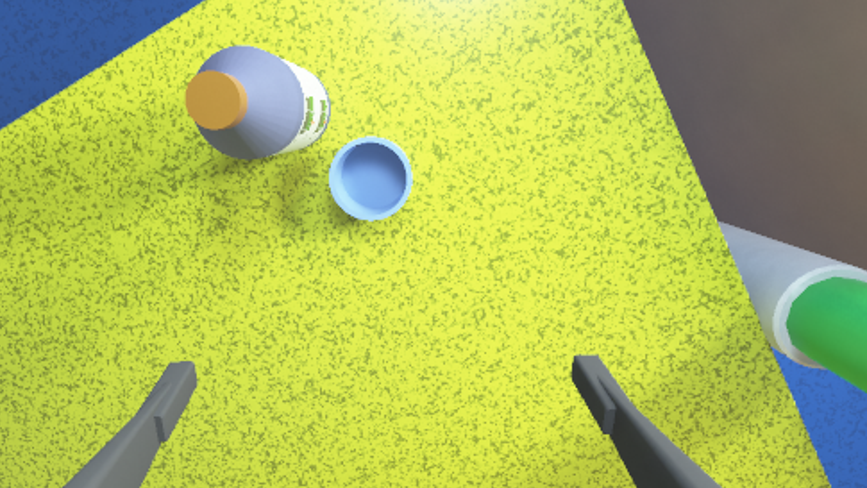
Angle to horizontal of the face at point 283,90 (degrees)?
59°
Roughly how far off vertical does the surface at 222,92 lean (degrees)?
90°
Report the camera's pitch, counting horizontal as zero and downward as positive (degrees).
77°
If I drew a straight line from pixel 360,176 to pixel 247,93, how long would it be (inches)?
7 inches
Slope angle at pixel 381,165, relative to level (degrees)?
0°
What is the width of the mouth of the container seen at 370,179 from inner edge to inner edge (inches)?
2 inches
